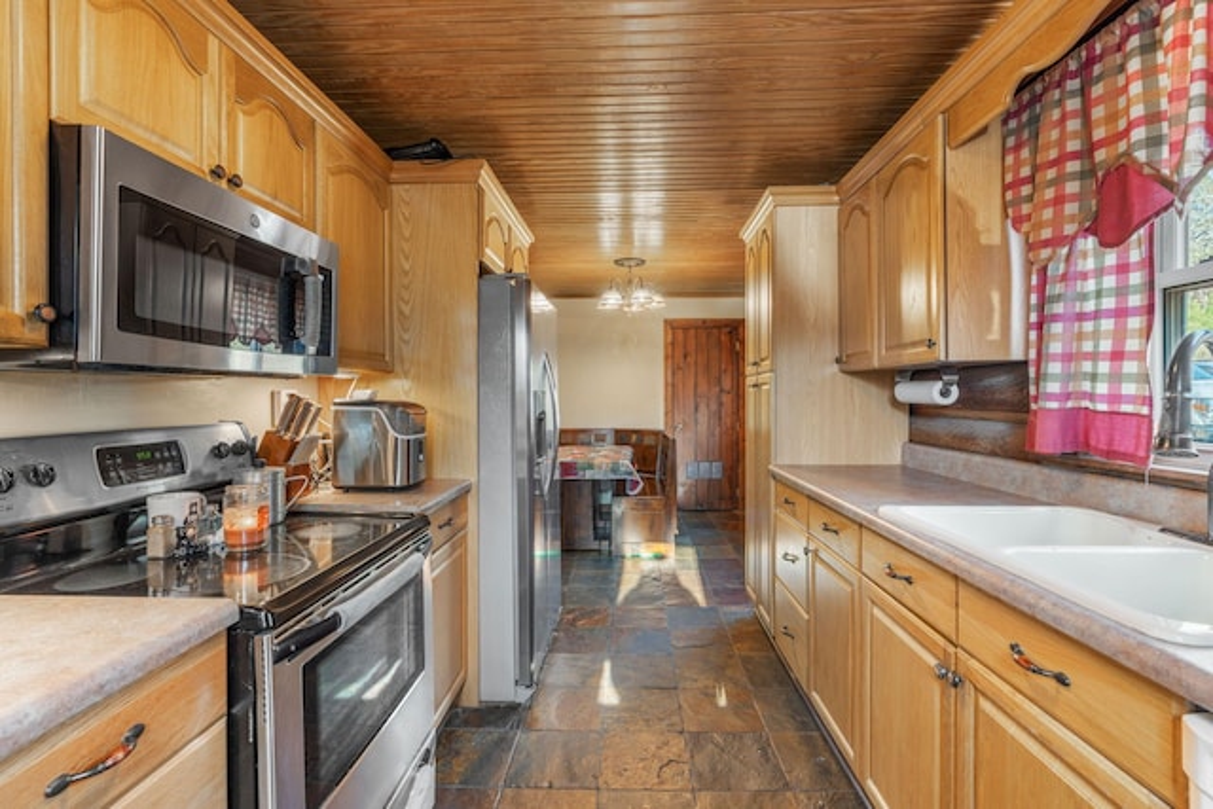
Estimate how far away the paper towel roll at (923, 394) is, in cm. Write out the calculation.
Edge pixels: (893, 390), (960, 393)
Actual size ≈ 24.5 cm
Size in pixels = √((960 - 893)² + (393 - 390)²) = 67 px
Focal length ≈ 580 px
Distance from the camera = focal length · actual size / size in pixels = 580 · 24.5 / 67 = 212.1 cm
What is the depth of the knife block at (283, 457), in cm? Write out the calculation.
Edge pixels: (266, 431), (306, 494)
Actual size ≈ 22.9 cm
Size in pixels = √((306 - 266)² + (494 - 431)²) = 75 px
Distance from the camera = focal length · actual size / size in pixels = 580 · 22.9 / 75 = 177.1 cm
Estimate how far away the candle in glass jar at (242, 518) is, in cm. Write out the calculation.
Edge pixels: (244, 483), (244, 552)
Actual size ≈ 15.8 cm
Size in pixels = 552 - 483 = 69 px
Distance from the camera = focal length · actual size / size in pixels = 580 · 15.8 / 69 = 132.8 cm
